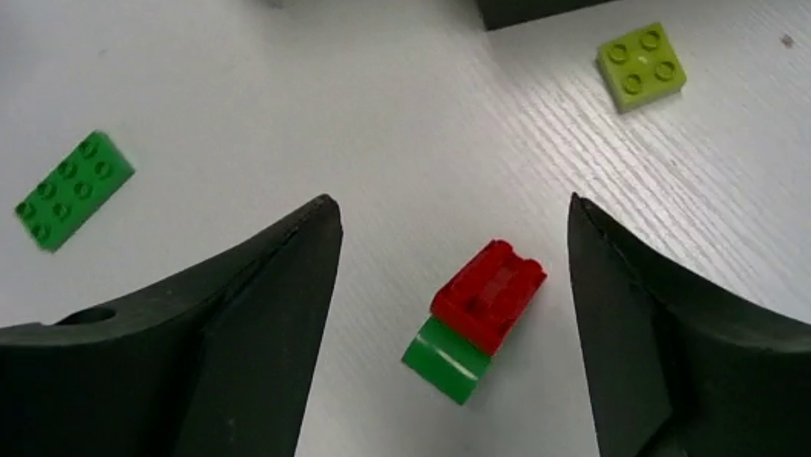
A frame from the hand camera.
Query: Suppose the green brick located at (95, 169) gets towed away from the red lego located at (483, 302). Which side of the green brick located at (95, 169) is at the back, left or right?
Result: right
Query: Suppose the green brick located at (95, 169) gets carried past the lime green lego located at (640, 66) to its far side. Would it go right or left across the image?
Result: right
Query: Does moving the red lego located at (483, 302) a short way to the left in the image take it farther from the lime green lego located at (640, 66)?
Result: yes
Query: Calling sorted(objects, key=lambda o: o.y) on pixel coordinates with y pointing down, which is last, the green brick located at (95, 169) or the red lego located at (483, 302)?
Result: the red lego
